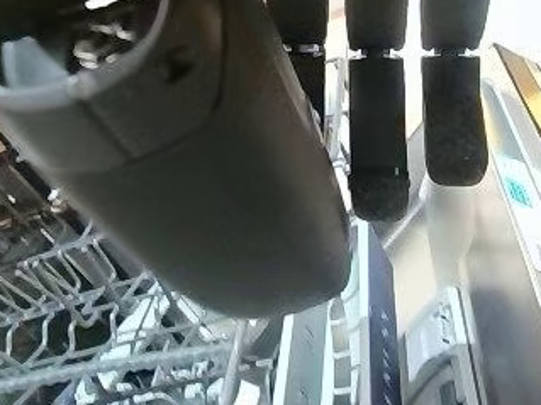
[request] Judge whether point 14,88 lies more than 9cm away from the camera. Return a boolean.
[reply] false
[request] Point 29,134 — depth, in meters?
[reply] The depth is 0.057m.
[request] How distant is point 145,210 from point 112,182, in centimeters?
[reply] I get 0.6cm.
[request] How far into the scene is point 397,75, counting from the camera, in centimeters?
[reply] Close to 12.6cm.
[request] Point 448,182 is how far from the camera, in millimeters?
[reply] About 131mm from the camera.
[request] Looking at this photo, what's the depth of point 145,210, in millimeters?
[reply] I'd estimate 66mm.
